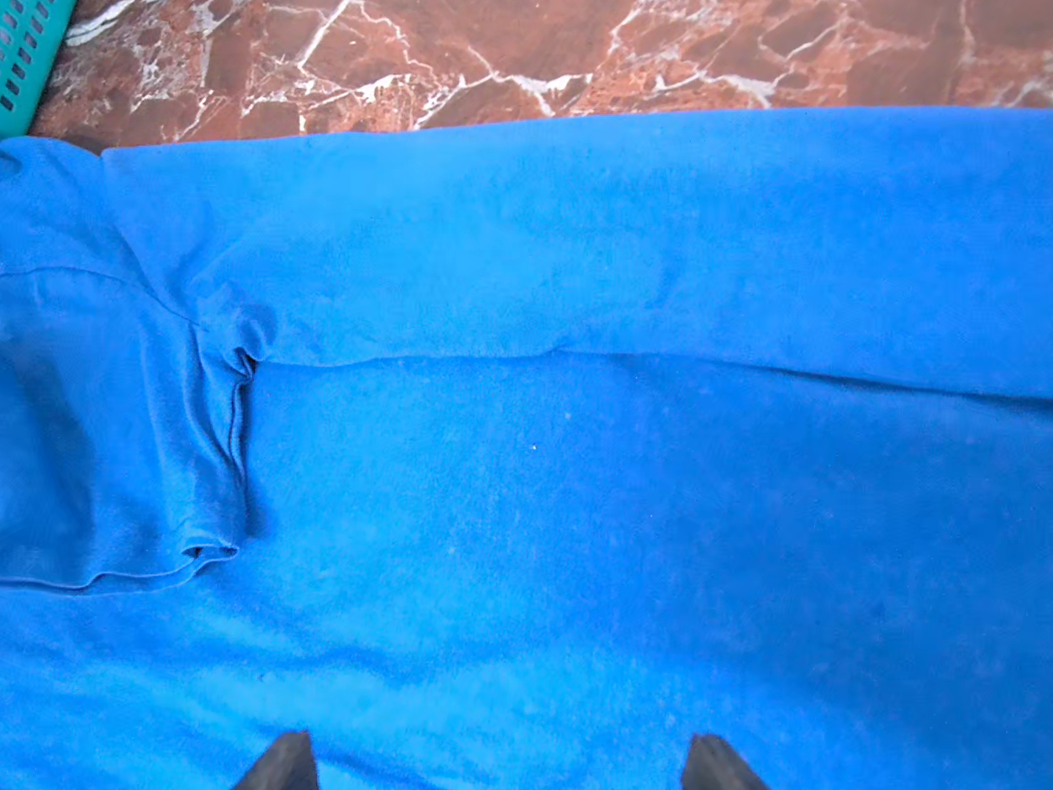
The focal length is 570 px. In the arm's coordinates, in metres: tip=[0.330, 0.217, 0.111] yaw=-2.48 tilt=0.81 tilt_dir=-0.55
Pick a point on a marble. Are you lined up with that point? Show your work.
Marble: at (239, 29)
Spot straight below the gripper: (589, 687)
Offset right in the picture ≈ -0.181 m
Offset up in the picture ≈ 0.318 m
Picture right, in the arm's axes = (cos(yaw), sin(yaw)) = (cos(-2.48), sin(-2.48)) = (-0.789, -0.614)
Picture up, in the arm's axes = (-sin(yaw), cos(yaw)) = (0.614, -0.789)
Move = offset right × picture right + offset up × picture up = -0.181 × (-0.789, -0.614) + 0.318 × (0.614, -0.789) = (0.338, -0.140) m
Target = tip + move = (0.330, 0.217) + (0.338, -0.140) = (0.668, 0.077) m
Length of the move = √(0.338² + (-0.140)²) = 0.366 m
Lined up (within 0.02 m)? 0.366 ≥ 0.02, so no
